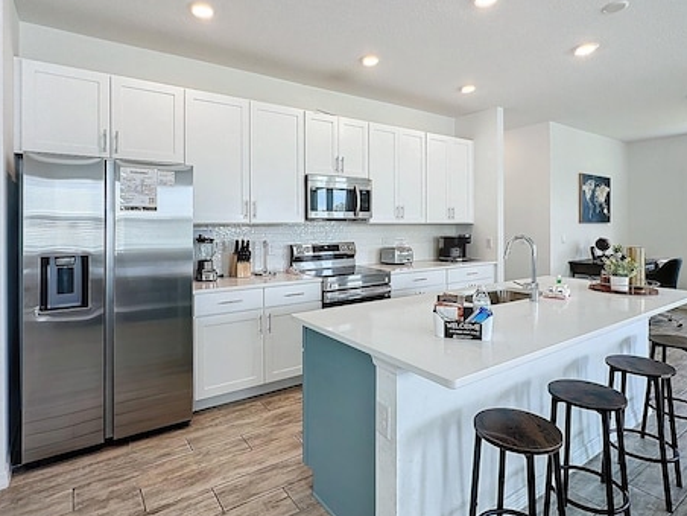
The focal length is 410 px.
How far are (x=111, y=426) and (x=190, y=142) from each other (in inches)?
77.7

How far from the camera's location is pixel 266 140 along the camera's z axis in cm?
347

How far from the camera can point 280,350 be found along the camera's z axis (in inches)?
134

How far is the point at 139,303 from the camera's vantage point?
2.64 meters

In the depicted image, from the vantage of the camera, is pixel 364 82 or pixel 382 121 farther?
pixel 382 121

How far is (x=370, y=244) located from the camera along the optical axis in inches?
181

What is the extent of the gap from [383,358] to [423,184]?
3342mm

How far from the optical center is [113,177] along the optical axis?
2.48 meters

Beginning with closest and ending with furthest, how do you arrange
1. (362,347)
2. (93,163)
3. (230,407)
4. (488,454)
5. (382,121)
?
(362,347) → (488,454) → (93,163) → (230,407) → (382,121)

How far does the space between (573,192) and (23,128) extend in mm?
6510

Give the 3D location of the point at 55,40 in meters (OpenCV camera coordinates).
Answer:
(-2.09, -1.58, 2.85)

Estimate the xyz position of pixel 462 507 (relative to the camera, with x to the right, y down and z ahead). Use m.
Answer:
(0.51, 1.05, 1.89)

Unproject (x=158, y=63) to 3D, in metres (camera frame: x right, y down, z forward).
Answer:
(-1.52, -1.61, 3.26)

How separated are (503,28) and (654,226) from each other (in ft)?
19.4

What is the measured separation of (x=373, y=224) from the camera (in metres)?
4.52

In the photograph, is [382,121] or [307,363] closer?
[307,363]

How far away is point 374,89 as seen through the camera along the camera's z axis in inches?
163

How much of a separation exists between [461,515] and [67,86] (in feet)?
10.6

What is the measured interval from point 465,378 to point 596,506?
1430mm

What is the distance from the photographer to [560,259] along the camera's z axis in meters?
5.93

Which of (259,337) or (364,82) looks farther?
(364,82)

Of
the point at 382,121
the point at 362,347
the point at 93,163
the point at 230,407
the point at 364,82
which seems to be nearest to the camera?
the point at 362,347

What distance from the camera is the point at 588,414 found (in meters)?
2.57
